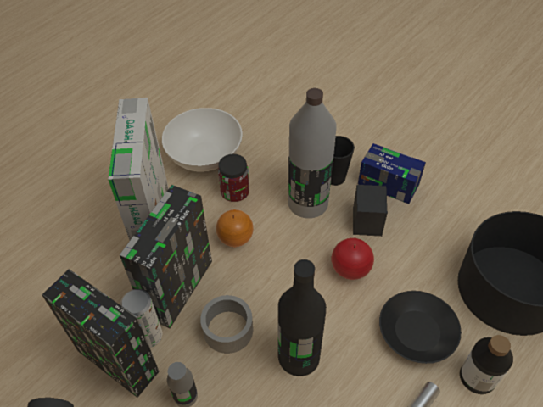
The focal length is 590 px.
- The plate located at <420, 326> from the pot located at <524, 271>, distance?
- About 24.8cm.
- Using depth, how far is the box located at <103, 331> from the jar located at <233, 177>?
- About 46.7cm.
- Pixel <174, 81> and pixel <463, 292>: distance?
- About 89.3cm.
